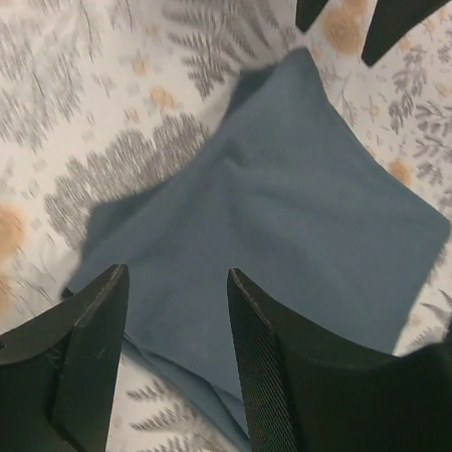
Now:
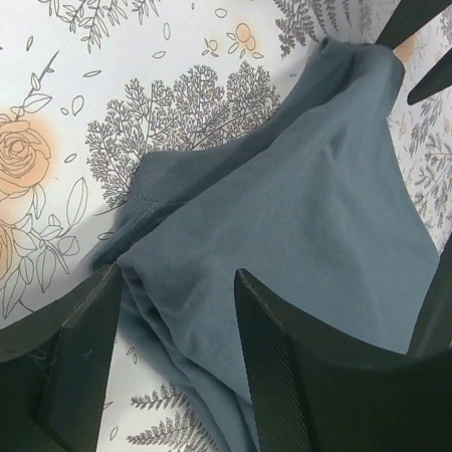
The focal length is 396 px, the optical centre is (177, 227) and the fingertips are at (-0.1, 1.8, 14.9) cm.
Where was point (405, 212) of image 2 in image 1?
[385, 187]
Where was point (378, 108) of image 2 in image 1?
[294, 108]
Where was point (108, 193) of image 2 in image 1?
[70, 240]
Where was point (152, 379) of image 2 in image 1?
[141, 375]
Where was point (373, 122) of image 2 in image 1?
[293, 121]
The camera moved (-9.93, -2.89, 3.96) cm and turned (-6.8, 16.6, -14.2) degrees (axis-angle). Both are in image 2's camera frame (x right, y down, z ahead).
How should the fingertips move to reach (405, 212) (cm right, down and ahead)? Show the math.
Match in image 1: (385, 187)
Lens distortion: small
Corrected for the turn = (385, 187) rotated by (6.8, -16.6, 14.2) degrees = (266, 180)
Shift in x = 266 − 405 = -139 px
Pixels from centre = 266 − 177 = 89 px
Depth = (focal length × move right − pixels from centre × move ahead) / shift = (396 × (-9.93) − 89 × 3.96) / (-139) = (-3932.28 − 352.44) / (-139) = -4284.72 / (-139) = 30.8 cm
Right of the camera ≈ 17.9 cm
Down from the camera ≈ -1.2 cm
Offset = (right, down, depth) − fingertips = (17.9, -1.2, 30.8) − (-0.1, 1.8, 14.9) = (18.0, -3.0, 15.9) cm
Between the fingers? no
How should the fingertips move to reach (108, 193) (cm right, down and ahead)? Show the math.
Match in image 1: (70, 240)
Lens distortion: small
Corrected for the turn = (70, 240) rotated by (6.8, -16.6, 14.2) degrees = (-62, 145)
Shift in x = -62 − 108 = -170 px
Pixels from centre = -62 − 177 = -239 px
Depth = (focal length × move right − pixels from centre × move ahead) / shift = (396 × (-9.93) − (-239) × 3.96) / (-170) = (-3932.28 − (-946.44)) / (-170) = -2985.84 / (-170) = 17.6 cm
Right of the camera = (x − centre x) × depth / focal length = (108 − 177) × 17.6 / 396 = -3.1 cm
Down from the camera = (y − centre y) × depth / focal length = (193 − 227) × 17.6 / 396 = -1.5 cm
Offset = (right, down, depth) − fingertips = (-3.1, -1.5, 17.6) − (-0.1, 1.8, 14.9) = (-3.0, -3.3, 2.7) cm
Between the fingers? no
